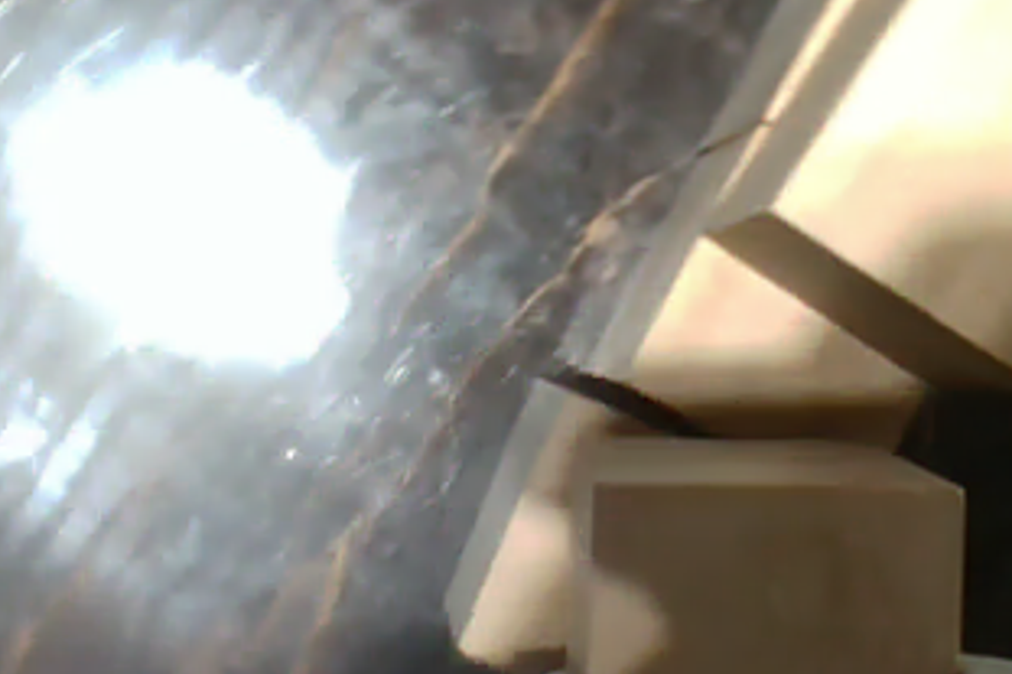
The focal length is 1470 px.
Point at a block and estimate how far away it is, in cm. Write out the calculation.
Position in the image: (769, 594)
Edges: (574, 628), (958, 637)
Apparent span = sqrt((958 - 574)^2 + (637 - 628)^2) = 384 px
Real span ≈ 4.6 cm
Distance = focal length * real span / apparent span = 1470 * 4.6 / 384 = 17.6 cm
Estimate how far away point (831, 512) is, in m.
0.177
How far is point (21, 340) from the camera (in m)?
0.288
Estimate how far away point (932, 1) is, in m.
0.203
